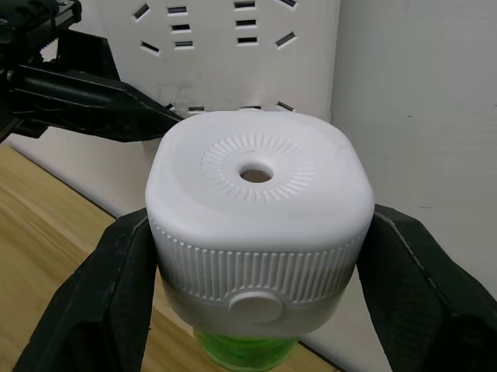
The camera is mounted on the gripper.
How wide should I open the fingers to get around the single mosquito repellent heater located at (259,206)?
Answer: 2.0 inches
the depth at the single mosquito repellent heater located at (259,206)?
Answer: 3.0 inches
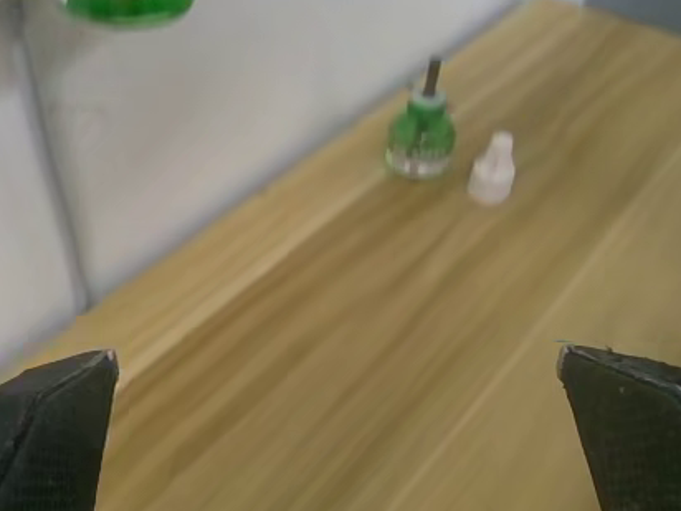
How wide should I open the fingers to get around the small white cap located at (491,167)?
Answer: 1.0 inches
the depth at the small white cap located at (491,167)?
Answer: 16.0 inches
